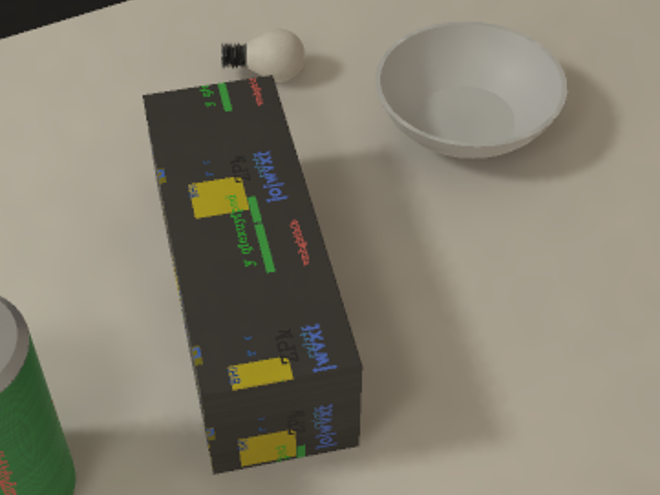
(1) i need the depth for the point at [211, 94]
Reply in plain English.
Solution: Looking through the camera, the point at [211, 94] is about 25.5 inches away.
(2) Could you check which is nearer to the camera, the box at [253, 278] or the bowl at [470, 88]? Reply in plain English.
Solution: Of the box at [253, 278] and the bowl at [470, 88], the shallower in depth is the box.
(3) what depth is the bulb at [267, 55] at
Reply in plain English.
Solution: As far as I can tell, the bulb at [267, 55] is 29.1 inches from the camera.
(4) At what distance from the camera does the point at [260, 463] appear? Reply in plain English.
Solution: The point at [260, 463] lies at roughly 22.3 inches from the camera.
